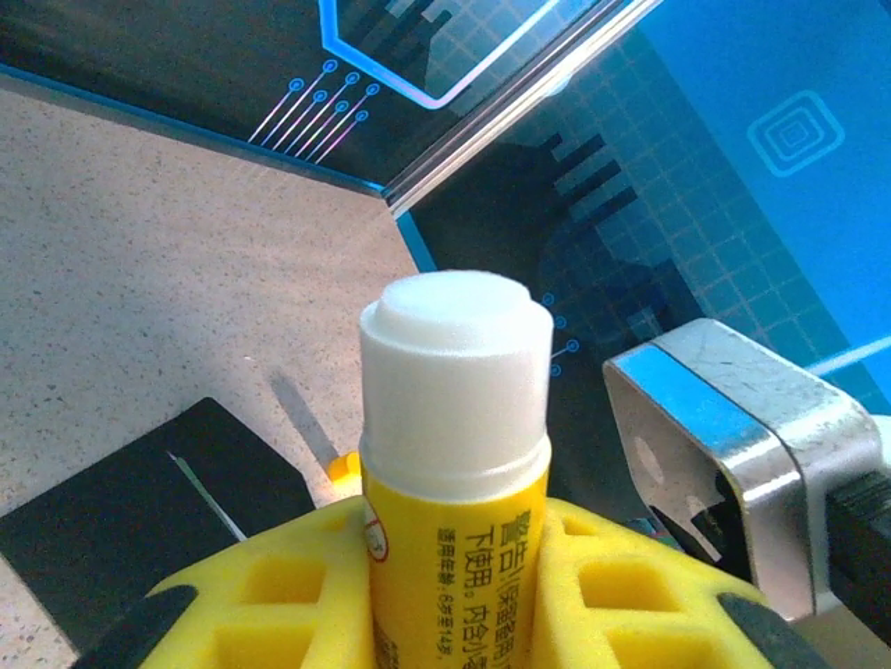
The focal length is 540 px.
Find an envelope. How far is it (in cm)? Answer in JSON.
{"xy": [127, 503], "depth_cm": 33.8}
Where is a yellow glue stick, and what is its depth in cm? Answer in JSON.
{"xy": [453, 462], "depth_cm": 6.0}
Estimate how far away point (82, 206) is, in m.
0.420
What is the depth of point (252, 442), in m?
0.408
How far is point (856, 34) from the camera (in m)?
0.571
